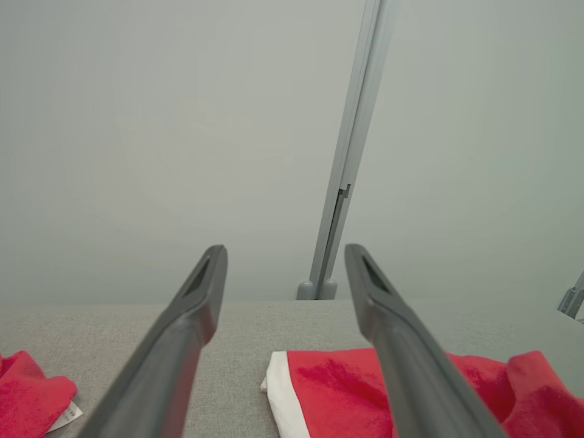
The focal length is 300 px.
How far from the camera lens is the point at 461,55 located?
0.64m

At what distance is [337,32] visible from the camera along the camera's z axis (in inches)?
22.05

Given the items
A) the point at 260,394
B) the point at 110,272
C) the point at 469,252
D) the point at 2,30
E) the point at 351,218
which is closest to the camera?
the point at 260,394

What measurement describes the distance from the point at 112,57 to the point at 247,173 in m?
0.30

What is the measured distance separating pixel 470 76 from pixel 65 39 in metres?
0.80

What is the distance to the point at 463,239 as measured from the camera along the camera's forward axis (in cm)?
84.6

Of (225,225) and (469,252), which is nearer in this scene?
(225,225)

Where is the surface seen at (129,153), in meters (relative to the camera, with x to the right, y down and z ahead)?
(-0.299, -0.120, 0.542)

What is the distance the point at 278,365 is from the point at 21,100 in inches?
22.39

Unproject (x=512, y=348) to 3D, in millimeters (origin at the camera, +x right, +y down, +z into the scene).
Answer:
(313, 184, 423)

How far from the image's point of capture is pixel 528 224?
877 mm

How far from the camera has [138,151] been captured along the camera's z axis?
54.4cm

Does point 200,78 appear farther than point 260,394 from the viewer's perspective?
Yes

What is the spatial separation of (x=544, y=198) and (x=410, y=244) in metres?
0.44

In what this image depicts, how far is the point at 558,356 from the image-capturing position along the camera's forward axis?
1.404ft

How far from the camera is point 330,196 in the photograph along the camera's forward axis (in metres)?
0.70

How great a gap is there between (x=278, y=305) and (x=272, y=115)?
1.184ft

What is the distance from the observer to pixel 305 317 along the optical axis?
428 mm

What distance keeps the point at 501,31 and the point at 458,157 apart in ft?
0.95

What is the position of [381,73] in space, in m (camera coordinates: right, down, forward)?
(0.187, -0.306, 0.622)

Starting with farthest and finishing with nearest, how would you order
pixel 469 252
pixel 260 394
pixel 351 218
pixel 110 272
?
pixel 469 252, pixel 351 218, pixel 110 272, pixel 260 394

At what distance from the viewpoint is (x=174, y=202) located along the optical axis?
59.9 cm

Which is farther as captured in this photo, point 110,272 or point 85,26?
point 110,272
